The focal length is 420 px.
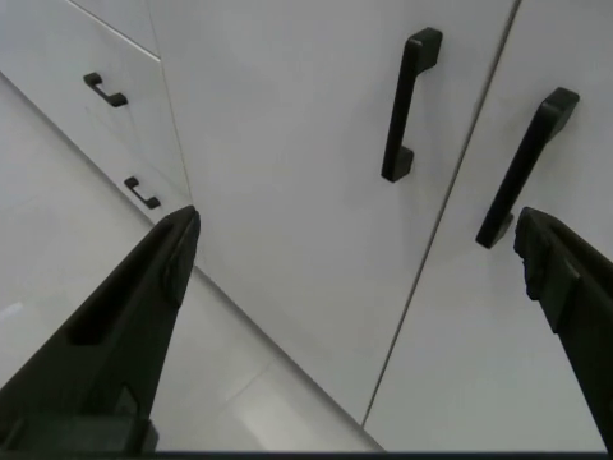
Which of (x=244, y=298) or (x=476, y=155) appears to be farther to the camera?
(x=244, y=298)

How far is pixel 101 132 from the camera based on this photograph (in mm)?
850

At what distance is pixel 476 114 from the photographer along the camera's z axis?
0.235m

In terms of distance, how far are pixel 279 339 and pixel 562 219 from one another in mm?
533

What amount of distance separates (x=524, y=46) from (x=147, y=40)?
0.444 m

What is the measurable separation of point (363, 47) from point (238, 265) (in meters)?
0.445

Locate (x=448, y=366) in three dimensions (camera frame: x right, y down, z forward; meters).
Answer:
(0.130, 0.125, 0.373)

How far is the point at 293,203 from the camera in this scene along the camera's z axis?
1.428ft

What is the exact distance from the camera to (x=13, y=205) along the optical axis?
3.535ft

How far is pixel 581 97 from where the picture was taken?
0.187m

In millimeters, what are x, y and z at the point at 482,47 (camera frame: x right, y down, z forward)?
(92, -95, 212)

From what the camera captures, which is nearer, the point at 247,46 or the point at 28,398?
the point at 28,398

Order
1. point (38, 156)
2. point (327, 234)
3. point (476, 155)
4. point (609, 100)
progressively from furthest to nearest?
point (38, 156)
point (327, 234)
point (476, 155)
point (609, 100)

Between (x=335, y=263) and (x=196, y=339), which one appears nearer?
(x=335, y=263)

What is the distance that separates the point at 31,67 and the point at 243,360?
83.2cm

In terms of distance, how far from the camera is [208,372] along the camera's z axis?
793 millimetres

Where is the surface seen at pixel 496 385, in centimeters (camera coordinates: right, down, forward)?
(15.7, 12.9, 33.5)

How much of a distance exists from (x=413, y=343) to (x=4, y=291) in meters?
0.915

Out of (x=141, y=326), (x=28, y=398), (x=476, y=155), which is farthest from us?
(x=476, y=155)

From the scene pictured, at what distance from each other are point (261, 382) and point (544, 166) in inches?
26.65

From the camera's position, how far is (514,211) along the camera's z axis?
0.803 ft

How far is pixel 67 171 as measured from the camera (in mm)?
1147

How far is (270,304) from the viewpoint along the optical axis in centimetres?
63.6
